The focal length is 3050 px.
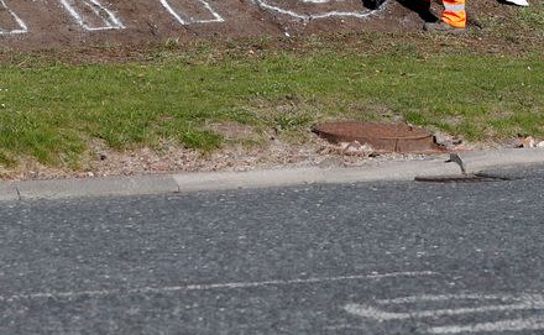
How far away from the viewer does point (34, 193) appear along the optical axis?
55.5 feet

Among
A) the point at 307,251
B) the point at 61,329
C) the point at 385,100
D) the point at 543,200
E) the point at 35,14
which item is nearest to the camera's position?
the point at 61,329

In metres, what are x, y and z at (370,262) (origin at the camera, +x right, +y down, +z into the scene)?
(0.46, 0.45, 14.41)

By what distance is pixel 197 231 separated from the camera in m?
15.5

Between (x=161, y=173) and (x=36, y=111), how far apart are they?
1.73 metres

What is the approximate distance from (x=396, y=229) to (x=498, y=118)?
544 centimetres

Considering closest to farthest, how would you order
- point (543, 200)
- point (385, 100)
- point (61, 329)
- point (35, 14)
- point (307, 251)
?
point (61, 329)
point (307, 251)
point (543, 200)
point (385, 100)
point (35, 14)

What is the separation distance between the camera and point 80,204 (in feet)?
54.7

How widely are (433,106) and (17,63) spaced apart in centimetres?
429

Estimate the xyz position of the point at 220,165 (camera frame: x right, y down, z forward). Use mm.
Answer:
(-312, -15, 18531)

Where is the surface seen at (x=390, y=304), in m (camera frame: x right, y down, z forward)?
(0.50, 0.58, 12.97)

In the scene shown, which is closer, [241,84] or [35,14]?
[241,84]

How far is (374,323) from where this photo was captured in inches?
488

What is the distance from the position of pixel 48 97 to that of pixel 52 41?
521 cm

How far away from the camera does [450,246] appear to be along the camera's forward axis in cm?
1512

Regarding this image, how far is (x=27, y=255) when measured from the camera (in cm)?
1436

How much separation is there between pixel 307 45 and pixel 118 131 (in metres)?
8.07

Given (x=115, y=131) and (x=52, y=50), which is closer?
(x=115, y=131)

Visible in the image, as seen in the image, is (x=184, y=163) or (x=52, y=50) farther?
(x=52, y=50)

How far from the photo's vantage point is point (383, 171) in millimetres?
18730

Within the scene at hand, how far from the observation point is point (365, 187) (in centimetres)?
1812

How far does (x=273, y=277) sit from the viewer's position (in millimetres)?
13776

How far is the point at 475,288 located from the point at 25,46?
12.5m
